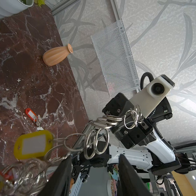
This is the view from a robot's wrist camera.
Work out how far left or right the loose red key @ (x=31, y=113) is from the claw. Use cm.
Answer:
19.6 centimeters left
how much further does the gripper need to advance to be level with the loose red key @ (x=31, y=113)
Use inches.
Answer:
9.0 inches
